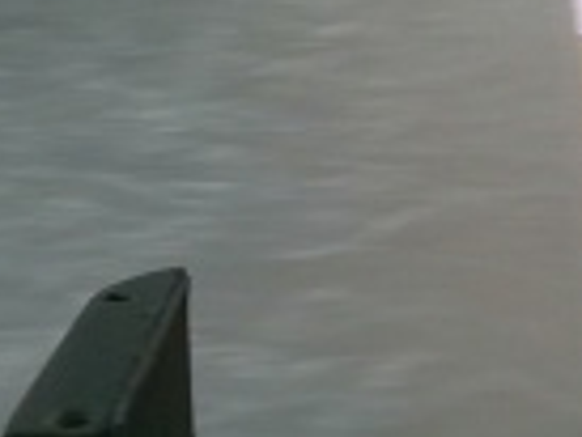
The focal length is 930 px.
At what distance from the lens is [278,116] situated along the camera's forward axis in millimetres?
211

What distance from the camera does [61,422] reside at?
0.073 meters

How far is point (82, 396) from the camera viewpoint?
0.253ft

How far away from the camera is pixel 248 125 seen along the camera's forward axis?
8.29 inches

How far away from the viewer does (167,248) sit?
7.97 inches

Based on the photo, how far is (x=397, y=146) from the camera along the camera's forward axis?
0.690 ft

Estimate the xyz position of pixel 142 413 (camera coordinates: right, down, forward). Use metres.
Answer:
(-0.013, 0.017, 0.080)

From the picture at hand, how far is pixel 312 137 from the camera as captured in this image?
21.0 cm

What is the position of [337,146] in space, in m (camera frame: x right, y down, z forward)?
(0.011, -0.016, 0.210)

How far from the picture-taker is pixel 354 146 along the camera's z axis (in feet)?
0.689

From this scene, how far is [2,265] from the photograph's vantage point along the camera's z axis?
200mm
